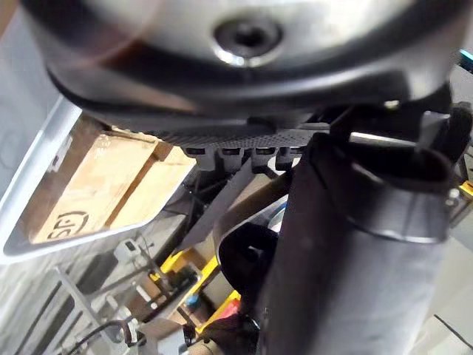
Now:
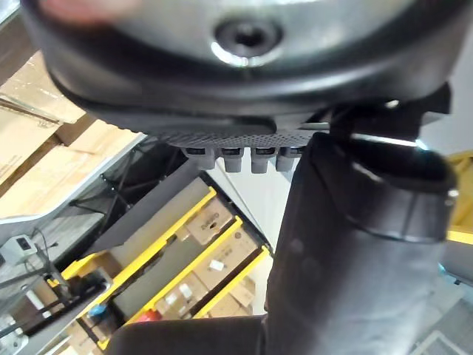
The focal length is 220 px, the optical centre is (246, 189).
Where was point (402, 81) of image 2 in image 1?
on the gripper
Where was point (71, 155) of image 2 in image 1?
[166, 168]
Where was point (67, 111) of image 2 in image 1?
hidden
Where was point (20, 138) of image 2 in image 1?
[130, 160]
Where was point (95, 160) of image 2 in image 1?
[183, 169]
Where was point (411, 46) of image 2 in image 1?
on the gripper
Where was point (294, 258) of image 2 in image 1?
on the gripper
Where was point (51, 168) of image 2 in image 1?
[153, 182]
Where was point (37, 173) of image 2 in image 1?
[144, 187]
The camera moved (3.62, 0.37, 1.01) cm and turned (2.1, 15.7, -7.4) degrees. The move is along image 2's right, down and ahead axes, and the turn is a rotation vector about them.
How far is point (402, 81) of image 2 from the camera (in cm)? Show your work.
In image 1: it moves with the camera, so can't triangulate
Depth by eye ≈ 4.3 cm
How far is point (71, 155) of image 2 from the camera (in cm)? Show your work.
In image 1: (166, 168)
Lens distortion: small
Corrected for the turn = (166, 168) rotated by (-2.1, -15.7, 7.4) degrees = (92, 158)
Shift in x = 92 − 71 = 21 px
Pixels from centre = 92 − 246 = -154 px
Depth = (focal length × move right − pixels from centre × move ahead) / shift = (220 × 3.62 − (-154) × 1.01) / 21 = (796.4 − (-155.54)) / 21 = 951.94 / 21 = 45.3 cm
